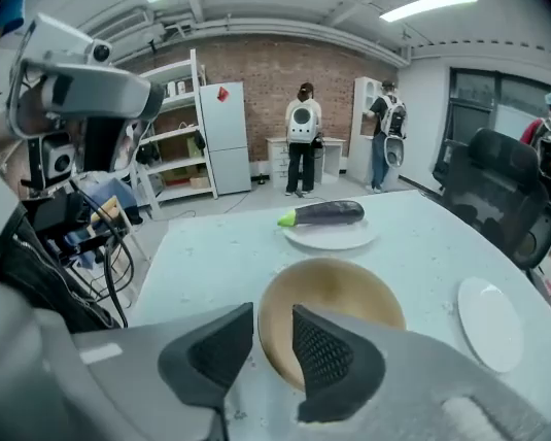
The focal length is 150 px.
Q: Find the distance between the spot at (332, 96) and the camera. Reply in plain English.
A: The camera is separated from the spot at (332, 96) by 92.2 inches.
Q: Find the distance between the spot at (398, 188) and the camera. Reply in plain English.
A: The camera is separated from the spot at (398, 188) by 100.5 inches.
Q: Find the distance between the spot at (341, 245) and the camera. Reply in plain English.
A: The camera is separated from the spot at (341, 245) by 8.6 inches.
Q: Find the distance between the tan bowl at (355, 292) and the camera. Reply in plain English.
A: The camera is separated from the tan bowl at (355, 292) by 5.2 inches.
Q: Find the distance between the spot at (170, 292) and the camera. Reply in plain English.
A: The camera is separated from the spot at (170, 292) by 6.7 inches.
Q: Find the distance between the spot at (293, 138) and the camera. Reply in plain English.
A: The camera is separated from the spot at (293, 138) by 70.5 inches.
